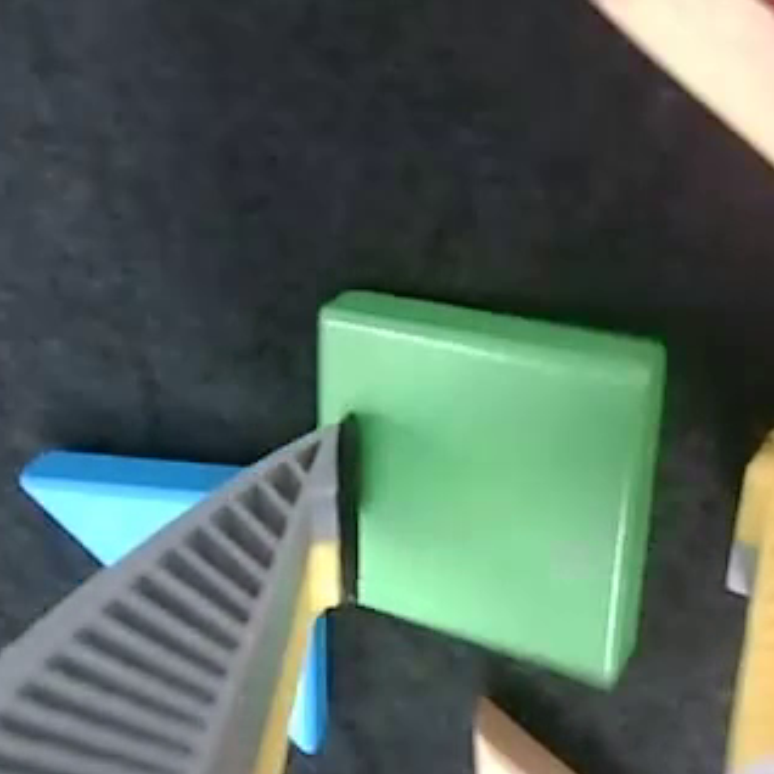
Could you tell me the width of the green square? Reply in plain English.
=> The true width of the green square is 30 millimeters.
distance from the green square at column 507, row 429 to the blue triangle at column 110, row 502? Reply in plain English.
=> The straight-line distance between the green square at column 507, row 429 and the blue triangle at column 110, row 502 is 42 millimeters.
Estimate depth: the blue triangle. Reply in plain English.
=> The distance between the camera and the blue triangle comes out to 116 millimeters.
